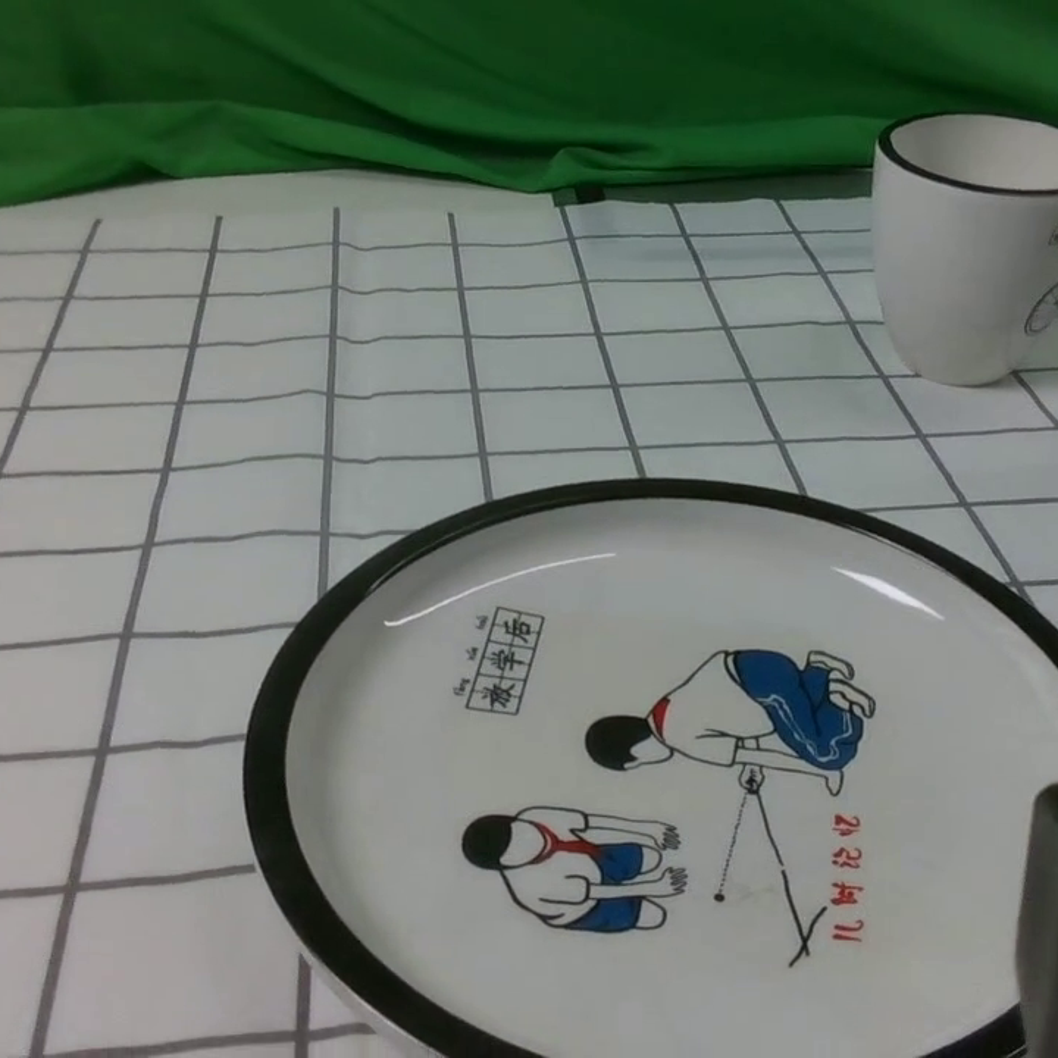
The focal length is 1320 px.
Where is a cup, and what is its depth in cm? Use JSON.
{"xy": [994, 299], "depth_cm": 43.5}
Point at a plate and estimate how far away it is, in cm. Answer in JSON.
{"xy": [667, 725], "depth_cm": 31.4}
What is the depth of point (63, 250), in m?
0.528
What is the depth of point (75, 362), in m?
0.456
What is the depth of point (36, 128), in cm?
56.7
